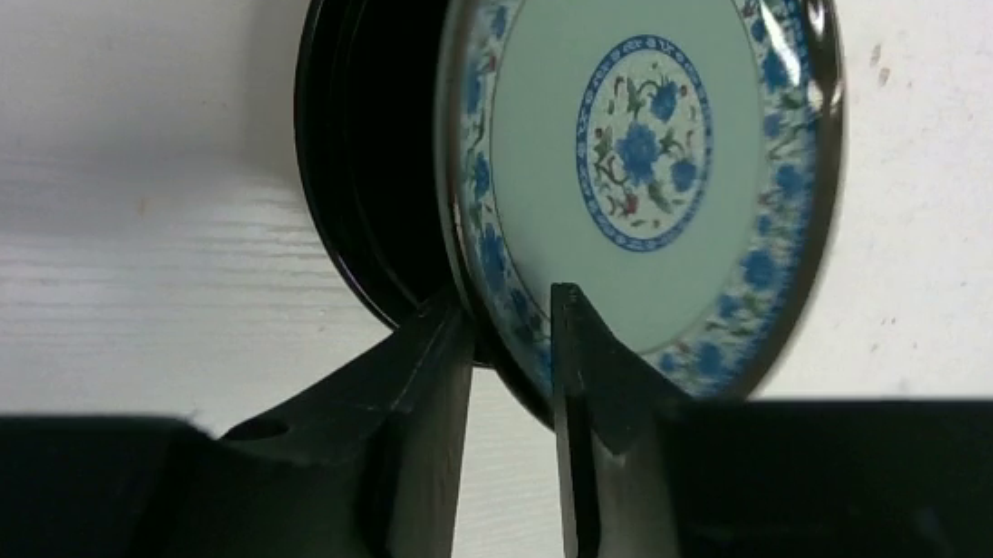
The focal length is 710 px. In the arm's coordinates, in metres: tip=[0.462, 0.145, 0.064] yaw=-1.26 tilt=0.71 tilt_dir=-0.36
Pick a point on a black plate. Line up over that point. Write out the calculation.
Black plate: at (379, 136)
Spot straight below the gripper: (503, 290)
Error right in the image ≈ -0.016 m
Error up in the image ≈ 0.029 m
Image right, in the arm's axes = (cos(yaw), sin(yaw)) = (cos(-1.26), sin(-1.26)) = (0.306, -0.952)
Image up, in the arm's axes = (-sin(yaw), cos(yaw)) = (0.952, 0.306)
Move = error right * image right + error up * image up = -0.016 * (0.306, -0.952) + 0.029 * (0.952, 0.306) = (0.023, 0.024) m
New position = tip + move = (0.462, 0.145) + (0.023, 0.024) = (0.485, 0.169) m
Distance to move = sqrt(0.023^2 + 0.024^2) = 0.033 m
Lined up to begin with (within 0.02 m)? 0.033 >= 0.02, so no
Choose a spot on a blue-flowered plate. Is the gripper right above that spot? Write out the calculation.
Blue-flowered plate: at (651, 118)
Spot straight below the gripper: (503, 290)
Error right in the image ≈ 0.056 m
Error up in the image ≈ 0.026 m
Image right, in the arm's axes = (cos(yaw), sin(yaw)) = (cos(-1.26), sin(-1.26)) = (0.306, -0.952)
Image up, in the arm's axes = (-sin(yaw), cos(yaw)) = (0.952, 0.306)
Move = error right * image right + error up * image up = 0.056 * (0.306, -0.952) + 0.026 * (0.952, 0.306) = (0.042, -0.045) m
New position = tip + move = (0.462, 0.145) + (0.042, -0.045) = (0.504, 0.100) m
Distance to move = sqrt(0.042^2 + (-0.045)^2) = 0.062 m
Lined up (within 0.02 m)? 0.062 >= 0.02, so no
